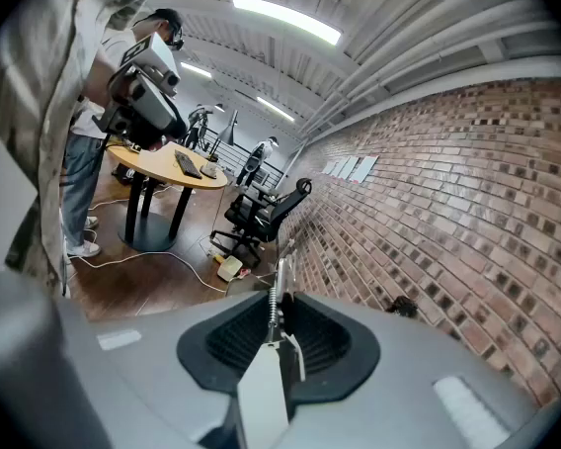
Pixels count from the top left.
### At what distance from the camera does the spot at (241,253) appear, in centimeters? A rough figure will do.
Roughly 170 cm.

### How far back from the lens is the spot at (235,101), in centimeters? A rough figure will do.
Roughly 405 cm from the viewpoint.

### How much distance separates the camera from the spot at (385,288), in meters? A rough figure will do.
The depth is 0.58 m.

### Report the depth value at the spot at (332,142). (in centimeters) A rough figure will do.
Close to 247 cm.

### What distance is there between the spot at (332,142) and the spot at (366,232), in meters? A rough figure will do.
~2.29 m

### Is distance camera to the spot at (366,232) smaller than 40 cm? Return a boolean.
false

